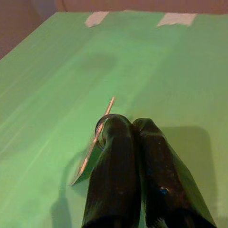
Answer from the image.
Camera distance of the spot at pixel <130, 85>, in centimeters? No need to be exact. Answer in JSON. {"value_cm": 21}
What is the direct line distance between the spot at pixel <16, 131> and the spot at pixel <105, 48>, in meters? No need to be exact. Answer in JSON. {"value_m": 0.15}
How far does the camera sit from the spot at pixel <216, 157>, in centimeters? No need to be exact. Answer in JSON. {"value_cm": 14}
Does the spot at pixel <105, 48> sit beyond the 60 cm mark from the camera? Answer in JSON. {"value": false}
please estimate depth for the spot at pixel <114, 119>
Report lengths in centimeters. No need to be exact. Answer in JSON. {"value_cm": 10}
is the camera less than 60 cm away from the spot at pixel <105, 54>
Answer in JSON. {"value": true}
